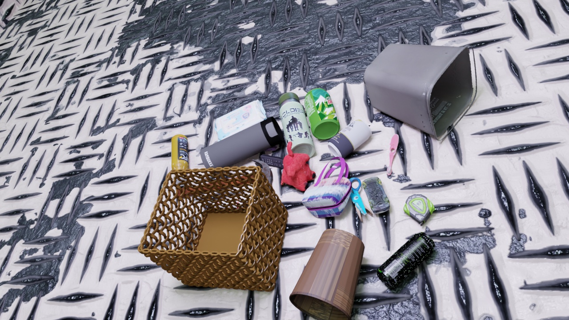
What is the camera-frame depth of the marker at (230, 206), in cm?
114.3
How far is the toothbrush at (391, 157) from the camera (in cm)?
107.7
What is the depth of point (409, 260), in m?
0.854
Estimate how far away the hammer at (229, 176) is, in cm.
119.6
